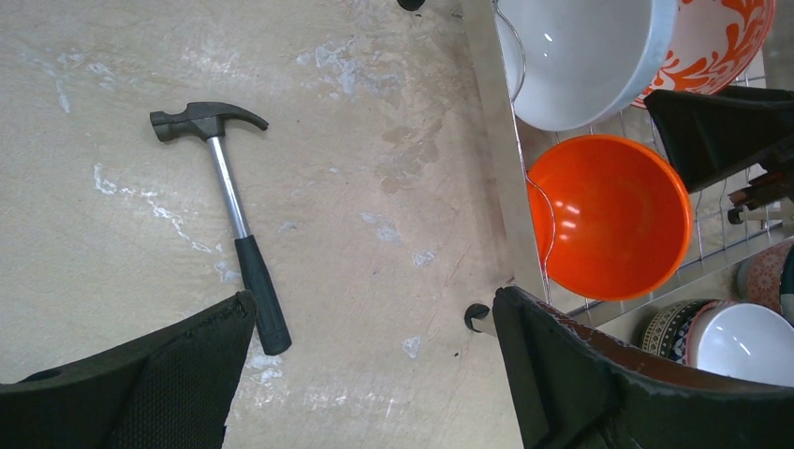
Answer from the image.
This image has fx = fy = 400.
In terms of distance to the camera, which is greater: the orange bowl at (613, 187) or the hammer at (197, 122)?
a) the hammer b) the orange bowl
b
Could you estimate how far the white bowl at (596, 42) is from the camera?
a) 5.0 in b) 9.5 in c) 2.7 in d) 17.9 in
b
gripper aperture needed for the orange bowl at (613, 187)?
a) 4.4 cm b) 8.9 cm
b
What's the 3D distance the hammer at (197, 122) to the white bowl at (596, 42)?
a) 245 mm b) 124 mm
a
